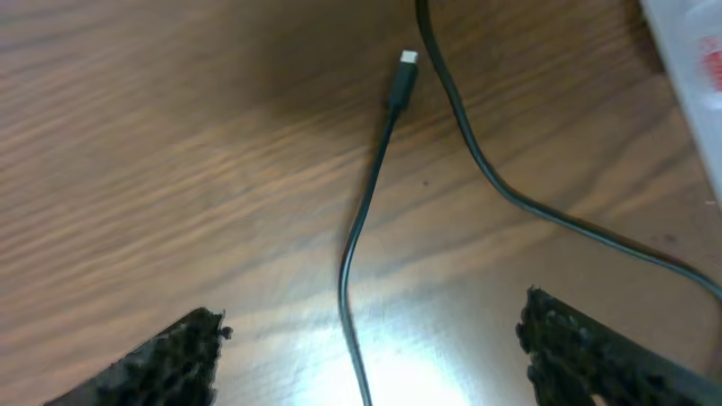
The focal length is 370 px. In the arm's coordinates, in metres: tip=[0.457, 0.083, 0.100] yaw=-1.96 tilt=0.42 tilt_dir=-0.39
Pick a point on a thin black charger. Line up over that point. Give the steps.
Thin black charger: at (360, 230)
Spot straight below the gripper: (358, 260)
Error right in the image ≈ 0.001 m
Error up in the image ≈ 0.018 m
Image right, in the arm's axes = (cos(yaw), sin(yaw)) = (cos(-1.96), sin(-1.96)) = (-0.379, -0.925)
Image up, in the arm's axes = (-sin(yaw), cos(yaw)) = (0.925, -0.379)
Move = error right × image right + error up × image up = 0.001 × (-0.379, -0.925) + 0.018 × (0.925, -0.379) = (0.016, -0.008) m
New position = tip + move = (0.457, 0.083) + (0.016, -0.008) = (0.473, 0.075) m
Distance to move = √(0.016² + (-0.008)²) = 0.018 m
Lined up before the move (within 0.02 m)? 0.018 < 0.02, so yes
